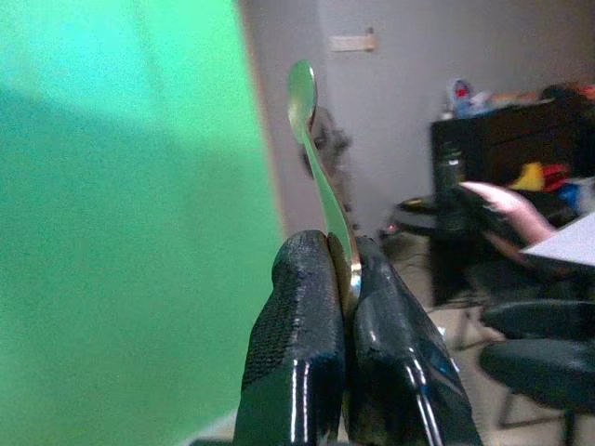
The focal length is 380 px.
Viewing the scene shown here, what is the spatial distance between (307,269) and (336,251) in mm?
12

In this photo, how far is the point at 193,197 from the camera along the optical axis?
33.7 cm

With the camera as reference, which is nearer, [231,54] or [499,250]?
[231,54]

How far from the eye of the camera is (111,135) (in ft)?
0.957

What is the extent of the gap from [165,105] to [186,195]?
0.252 feet

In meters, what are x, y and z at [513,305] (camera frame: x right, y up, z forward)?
(0.128, -0.048, 0.226)

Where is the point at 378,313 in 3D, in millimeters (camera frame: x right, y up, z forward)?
(13, -15, 63)

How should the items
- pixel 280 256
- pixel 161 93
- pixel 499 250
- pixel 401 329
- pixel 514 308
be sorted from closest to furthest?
pixel 401 329 → pixel 280 256 → pixel 514 308 → pixel 161 93 → pixel 499 250

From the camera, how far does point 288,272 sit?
73 mm

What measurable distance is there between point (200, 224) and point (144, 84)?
0.408 feet

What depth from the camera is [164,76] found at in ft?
1.004

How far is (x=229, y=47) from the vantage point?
1.093 ft

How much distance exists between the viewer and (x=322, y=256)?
7.8cm

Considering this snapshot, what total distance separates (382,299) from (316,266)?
0.048 feet

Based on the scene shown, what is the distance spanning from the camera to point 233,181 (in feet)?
1.169

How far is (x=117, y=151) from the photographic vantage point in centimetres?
29.6

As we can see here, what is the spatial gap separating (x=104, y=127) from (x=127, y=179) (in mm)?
43

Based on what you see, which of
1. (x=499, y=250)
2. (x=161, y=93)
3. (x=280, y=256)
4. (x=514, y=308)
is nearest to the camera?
(x=280, y=256)

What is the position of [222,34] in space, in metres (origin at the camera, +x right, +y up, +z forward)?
(-0.067, 0.166, 0.328)

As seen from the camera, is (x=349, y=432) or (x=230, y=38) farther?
(x=230, y=38)

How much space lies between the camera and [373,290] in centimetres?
6.8

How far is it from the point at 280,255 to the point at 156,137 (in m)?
0.269

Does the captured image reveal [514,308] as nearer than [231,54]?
Yes
